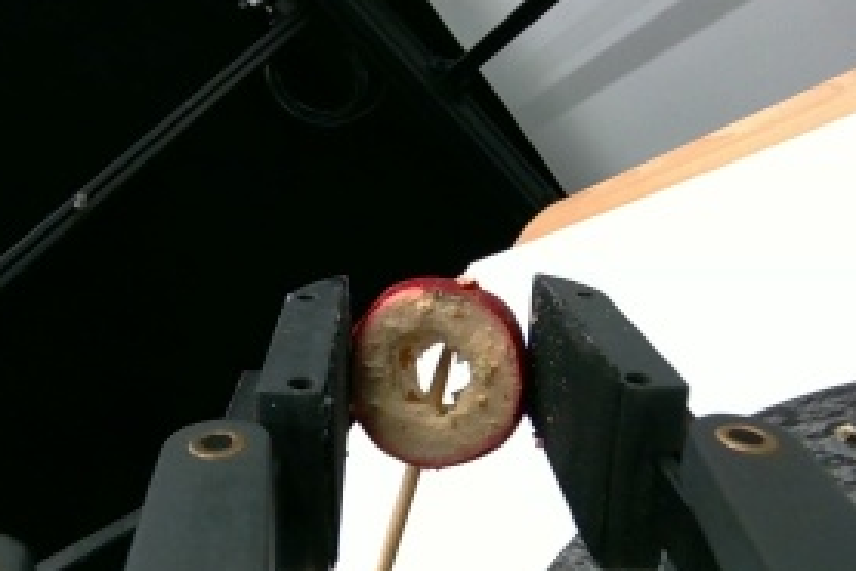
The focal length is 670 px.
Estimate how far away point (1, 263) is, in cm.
106.7
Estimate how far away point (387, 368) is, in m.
0.092
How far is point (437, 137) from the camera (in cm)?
147.2
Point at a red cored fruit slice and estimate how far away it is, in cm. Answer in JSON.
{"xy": [434, 310], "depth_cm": 9.0}
